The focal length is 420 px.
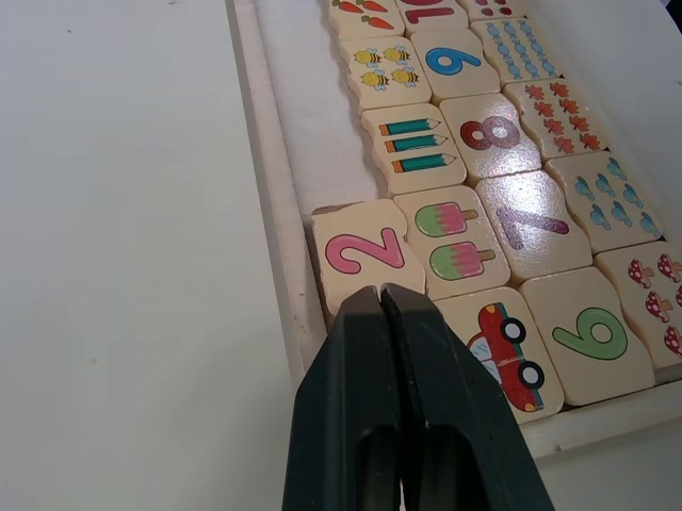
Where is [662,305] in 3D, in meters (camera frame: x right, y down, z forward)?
(0.096, 0.015, 0.124)

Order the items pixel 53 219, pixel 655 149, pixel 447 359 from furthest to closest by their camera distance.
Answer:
pixel 655 149 → pixel 53 219 → pixel 447 359

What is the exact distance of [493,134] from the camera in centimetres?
14.6

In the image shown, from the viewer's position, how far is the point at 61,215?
0.12m

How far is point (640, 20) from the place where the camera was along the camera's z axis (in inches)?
7.47

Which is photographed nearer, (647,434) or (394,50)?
(647,434)

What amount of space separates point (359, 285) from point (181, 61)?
11.0 centimetres

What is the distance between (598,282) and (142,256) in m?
0.14

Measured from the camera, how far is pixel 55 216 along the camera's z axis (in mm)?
124

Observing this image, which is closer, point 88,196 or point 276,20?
point 88,196

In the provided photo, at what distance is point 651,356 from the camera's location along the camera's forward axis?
0.12m

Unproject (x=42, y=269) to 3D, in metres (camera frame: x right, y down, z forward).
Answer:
(-0.084, 0.004, 0.116)

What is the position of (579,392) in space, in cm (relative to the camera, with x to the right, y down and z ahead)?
(6.4, 3.7, 11.1)

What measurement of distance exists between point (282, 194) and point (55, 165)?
0.07 m

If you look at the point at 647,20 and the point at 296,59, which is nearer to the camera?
the point at 296,59

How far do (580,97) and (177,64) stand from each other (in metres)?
0.15

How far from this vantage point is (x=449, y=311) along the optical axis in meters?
0.12

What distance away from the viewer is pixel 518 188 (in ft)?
0.45

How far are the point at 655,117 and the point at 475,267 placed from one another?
110mm

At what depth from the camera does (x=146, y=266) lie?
0.392ft

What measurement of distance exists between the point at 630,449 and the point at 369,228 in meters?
0.09

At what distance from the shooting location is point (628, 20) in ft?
0.62

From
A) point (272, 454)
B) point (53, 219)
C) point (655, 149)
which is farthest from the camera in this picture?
point (655, 149)
